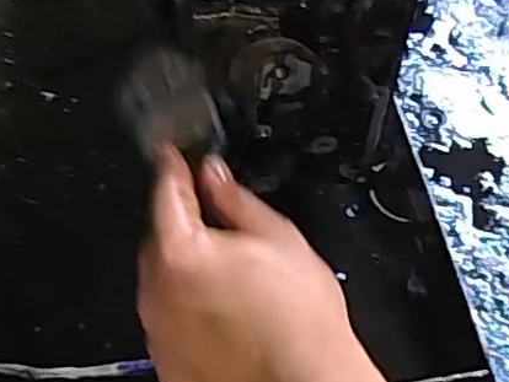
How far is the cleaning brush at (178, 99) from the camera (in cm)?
38.6
